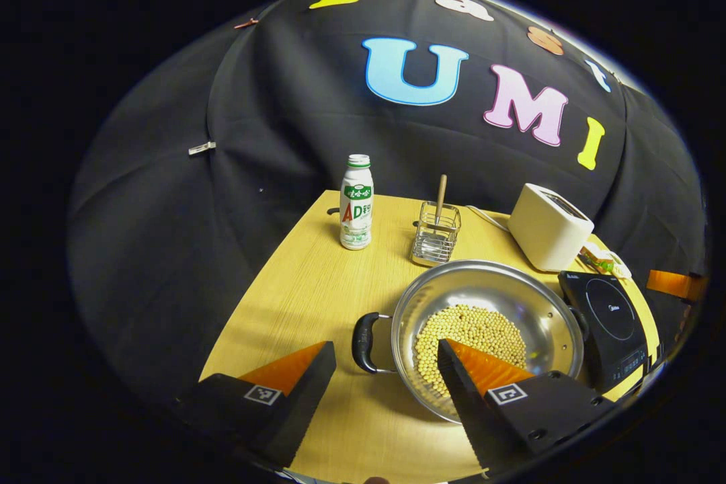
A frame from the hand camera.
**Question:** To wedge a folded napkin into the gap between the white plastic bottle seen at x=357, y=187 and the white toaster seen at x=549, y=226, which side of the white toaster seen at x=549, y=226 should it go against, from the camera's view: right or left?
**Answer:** left

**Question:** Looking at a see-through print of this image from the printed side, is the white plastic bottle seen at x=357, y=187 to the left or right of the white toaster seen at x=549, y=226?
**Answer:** left

